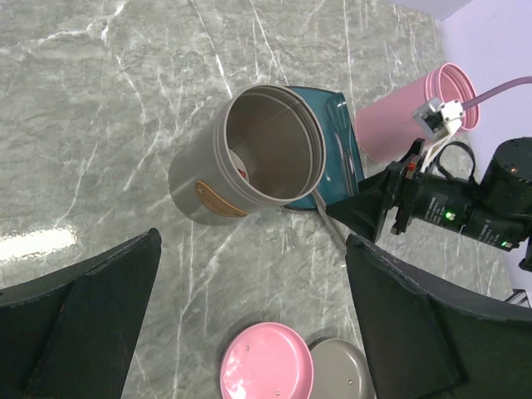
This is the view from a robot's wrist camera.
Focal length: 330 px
In this image, the depth of the grey container at pixel (267, 133) is roughly 356 mm.
Compared with the jaws, the pink container at pixel (386, 129) is off to the right.
I need to move sideways to line up with the grey container at pixel (267, 133), and the move is 6 mm right.
The remaining forward travel before the fingers are even with the pink container at pixel (386, 129) is 339 mm.
